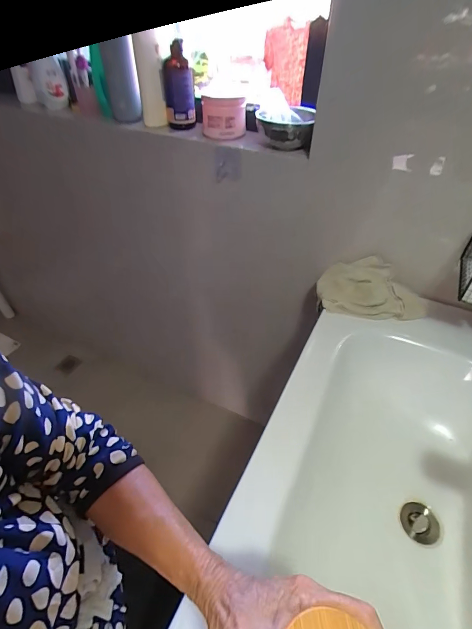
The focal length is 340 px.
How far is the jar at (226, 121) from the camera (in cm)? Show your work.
Edge pixels: (223, 97), (223, 140)
Physical size: about 9.6 cm
Size in the image = 140 - 97 = 43 px
Distance = focal length * physical size / size in the image = 340 * 9.6 / 43 = 75.9 cm
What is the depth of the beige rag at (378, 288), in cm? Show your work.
Edge pixels: (317, 298), (424, 301)
Physical size: about 22.9 cm
Size in the image = sqrt((424 - 317)^2 + (301 - 298)^2) = 107 px
Distance = focal length * physical size / size in the image = 340 * 22.9 / 107 = 72.8 cm
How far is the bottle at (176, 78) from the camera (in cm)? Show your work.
Edge pixels: (174, 39), (185, 129)
Physical size: about 21.3 cm
Size in the image = sqrt((185 - 174)^2 + (129 - 39)^2) = 91 px
Distance = focal length * physical size / size in the image = 340 * 21.3 / 91 = 79.6 cm
